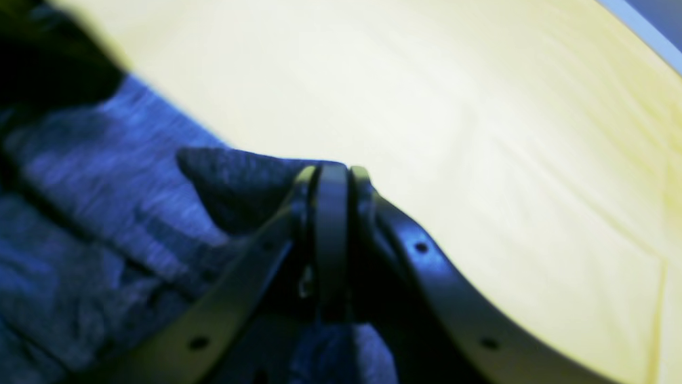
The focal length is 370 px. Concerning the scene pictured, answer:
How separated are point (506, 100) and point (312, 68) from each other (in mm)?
182

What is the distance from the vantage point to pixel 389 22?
1.059 ft

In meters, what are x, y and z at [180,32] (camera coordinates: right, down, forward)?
(-0.104, -0.104, 0.255)

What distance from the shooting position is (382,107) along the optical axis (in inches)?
11.36

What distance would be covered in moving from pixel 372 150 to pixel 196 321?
21.8cm

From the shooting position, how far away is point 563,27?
40.7cm

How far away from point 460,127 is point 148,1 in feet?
0.79

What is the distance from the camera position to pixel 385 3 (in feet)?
1.08

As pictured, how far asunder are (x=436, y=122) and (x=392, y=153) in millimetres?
55

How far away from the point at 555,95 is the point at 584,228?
13.8 centimetres

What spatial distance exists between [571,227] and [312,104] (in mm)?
241

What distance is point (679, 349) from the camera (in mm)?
299

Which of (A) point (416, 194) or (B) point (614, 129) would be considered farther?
(B) point (614, 129)

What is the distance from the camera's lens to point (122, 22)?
246 mm

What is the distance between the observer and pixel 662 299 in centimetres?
31.3

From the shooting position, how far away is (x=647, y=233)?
33.8 cm

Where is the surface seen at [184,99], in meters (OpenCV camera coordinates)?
(-0.096, -0.057, 0.239)

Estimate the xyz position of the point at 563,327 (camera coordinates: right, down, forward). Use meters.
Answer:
(0.169, 0.103, 0.267)

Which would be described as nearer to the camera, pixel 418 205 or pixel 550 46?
pixel 418 205

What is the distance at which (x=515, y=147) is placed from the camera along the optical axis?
1.054 ft
